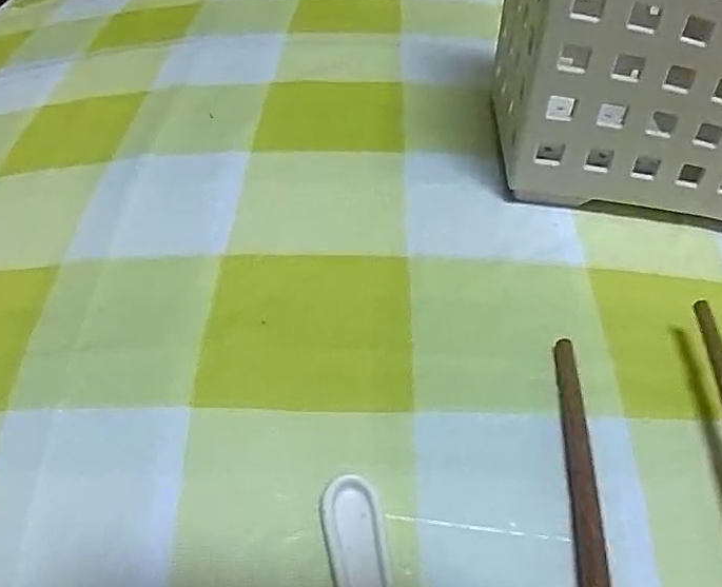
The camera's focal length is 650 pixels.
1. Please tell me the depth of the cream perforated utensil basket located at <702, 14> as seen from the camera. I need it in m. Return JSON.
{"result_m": 0.159}
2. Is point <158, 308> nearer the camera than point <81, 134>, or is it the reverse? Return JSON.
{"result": "point <158, 308>"}
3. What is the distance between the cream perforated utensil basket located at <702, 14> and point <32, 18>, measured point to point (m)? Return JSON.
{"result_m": 0.402}
